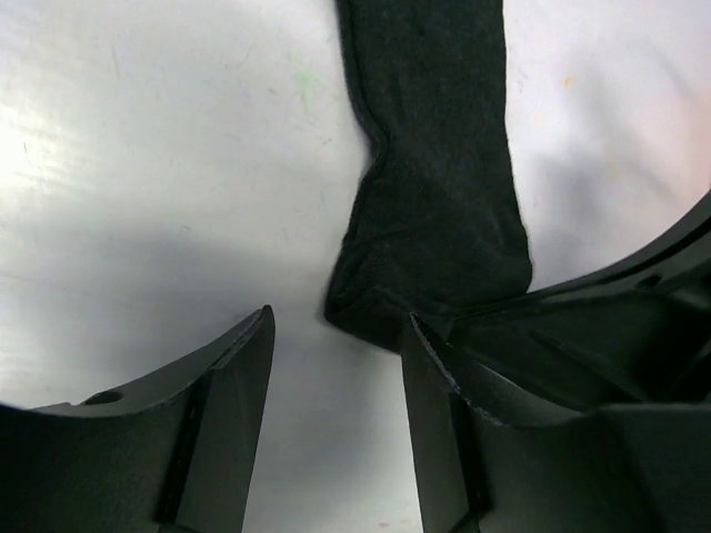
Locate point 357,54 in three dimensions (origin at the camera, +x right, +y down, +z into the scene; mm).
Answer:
(1, -81, 164)

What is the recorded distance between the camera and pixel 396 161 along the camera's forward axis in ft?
0.568

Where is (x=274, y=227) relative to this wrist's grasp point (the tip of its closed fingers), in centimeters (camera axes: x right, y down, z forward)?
(-2.2, -3.3, 0.4)

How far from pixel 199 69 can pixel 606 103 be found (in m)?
0.252

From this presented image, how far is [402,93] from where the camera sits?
175 mm

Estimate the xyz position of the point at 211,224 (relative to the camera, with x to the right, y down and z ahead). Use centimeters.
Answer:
(-4.6, -1.4, 14.1)

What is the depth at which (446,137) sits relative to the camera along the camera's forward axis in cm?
19.0

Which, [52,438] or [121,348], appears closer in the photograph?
[52,438]

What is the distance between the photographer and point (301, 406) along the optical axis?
0.166m

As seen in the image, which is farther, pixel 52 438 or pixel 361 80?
pixel 361 80

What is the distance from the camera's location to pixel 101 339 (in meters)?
0.126

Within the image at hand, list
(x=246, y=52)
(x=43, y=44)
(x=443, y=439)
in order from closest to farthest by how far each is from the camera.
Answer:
(x=443, y=439), (x=43, y=44), (x=246, y=52)

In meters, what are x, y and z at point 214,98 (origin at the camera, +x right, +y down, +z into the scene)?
(-0.044, -0.055, 0.138)

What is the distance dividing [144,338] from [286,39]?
0.361ft

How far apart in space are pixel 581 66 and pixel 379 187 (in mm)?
171

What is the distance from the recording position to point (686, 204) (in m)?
0.355

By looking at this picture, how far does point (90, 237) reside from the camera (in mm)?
122

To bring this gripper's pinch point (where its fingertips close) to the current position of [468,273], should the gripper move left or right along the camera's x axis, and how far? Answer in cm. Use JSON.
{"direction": "right", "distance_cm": 5.8}

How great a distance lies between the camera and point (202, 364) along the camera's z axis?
3.71 inches

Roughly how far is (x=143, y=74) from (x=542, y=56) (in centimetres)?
20.3

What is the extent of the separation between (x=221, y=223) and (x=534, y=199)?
0.569 feet

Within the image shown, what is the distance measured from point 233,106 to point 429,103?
0.275ft

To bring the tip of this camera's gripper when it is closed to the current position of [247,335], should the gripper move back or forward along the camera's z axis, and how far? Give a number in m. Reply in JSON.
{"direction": "back", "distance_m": 0.033}

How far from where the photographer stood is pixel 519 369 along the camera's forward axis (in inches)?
7.20

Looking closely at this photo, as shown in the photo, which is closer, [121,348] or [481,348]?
[121,348]

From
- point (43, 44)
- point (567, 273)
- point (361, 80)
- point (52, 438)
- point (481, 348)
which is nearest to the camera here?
point (52, 438)

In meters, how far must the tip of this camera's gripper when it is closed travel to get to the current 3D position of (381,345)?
0.040
